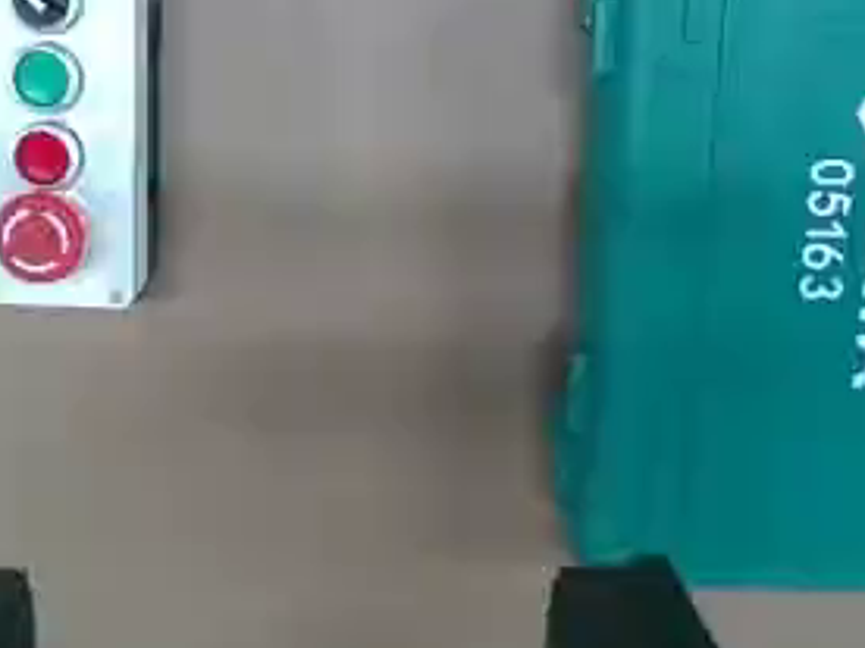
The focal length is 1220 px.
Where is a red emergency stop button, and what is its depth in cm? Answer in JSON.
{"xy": [39, 239], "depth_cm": 50.7}
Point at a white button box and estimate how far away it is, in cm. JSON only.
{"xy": [54, 108], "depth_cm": 50.8}
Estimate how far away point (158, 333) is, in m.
0.602
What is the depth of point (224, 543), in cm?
62.4
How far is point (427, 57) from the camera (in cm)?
57.4
